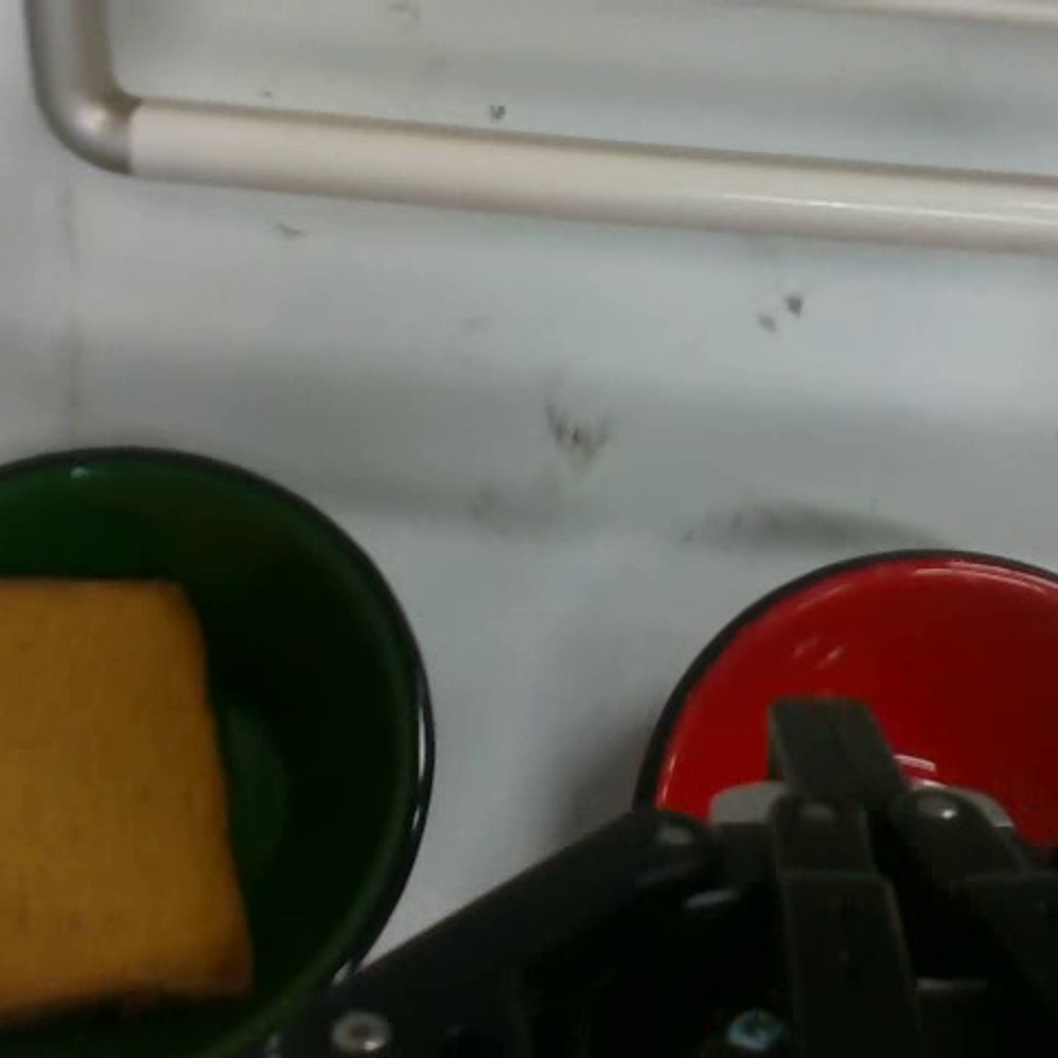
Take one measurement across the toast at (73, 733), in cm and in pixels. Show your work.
Physical span ~ 10.2 cm
Endpoints: (73, 583), (73, 1006)
Apparent span = 1006 - 583 = 423 px
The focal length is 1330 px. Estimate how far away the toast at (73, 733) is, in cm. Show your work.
Depth = focal length * physical span / apparent span = 1330 * 10.2 / 423 = 32.1 cm
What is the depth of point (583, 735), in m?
0.38
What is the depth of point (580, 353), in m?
0.42
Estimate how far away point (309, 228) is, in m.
0.43
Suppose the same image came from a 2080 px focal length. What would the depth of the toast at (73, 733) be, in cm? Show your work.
Depth = focal length * physical span / apparent span = 2080 * 10.2 / 423 = 50.2 cm
